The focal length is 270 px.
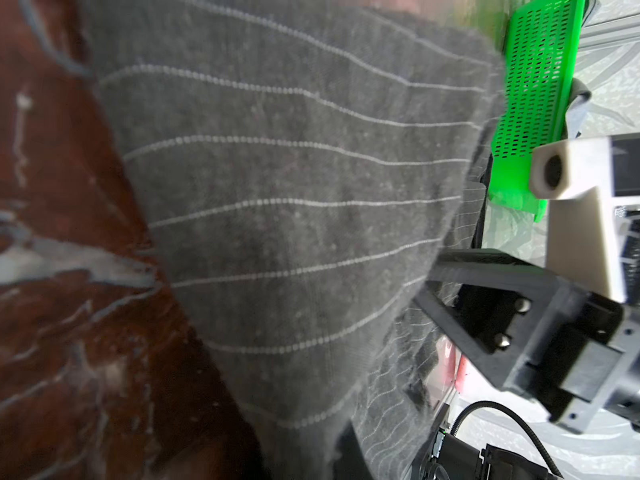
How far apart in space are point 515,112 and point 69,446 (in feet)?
2.007

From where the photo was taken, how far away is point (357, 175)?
70mm

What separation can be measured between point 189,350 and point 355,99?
0.277ft

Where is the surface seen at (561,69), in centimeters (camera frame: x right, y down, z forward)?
(37.1, -24.5, 42.6)

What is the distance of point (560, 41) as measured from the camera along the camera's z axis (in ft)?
1.426

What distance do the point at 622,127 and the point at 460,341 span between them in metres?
0.739

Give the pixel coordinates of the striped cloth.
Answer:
(302, 208)

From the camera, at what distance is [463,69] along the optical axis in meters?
0.101

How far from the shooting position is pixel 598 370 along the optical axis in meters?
0.129

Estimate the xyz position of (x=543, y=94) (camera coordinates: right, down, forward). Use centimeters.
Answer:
(35.4, -21.6, 43.9)

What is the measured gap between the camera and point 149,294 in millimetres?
72

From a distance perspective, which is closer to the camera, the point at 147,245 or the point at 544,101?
the point at 147,245

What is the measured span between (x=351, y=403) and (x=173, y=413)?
0.055 m

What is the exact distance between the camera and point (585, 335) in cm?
13.4

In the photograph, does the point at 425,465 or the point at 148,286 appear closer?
the point at 148,286

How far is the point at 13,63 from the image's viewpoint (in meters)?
0.047

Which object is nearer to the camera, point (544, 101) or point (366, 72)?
point (366, 72)

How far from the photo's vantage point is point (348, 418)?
72 millimetres
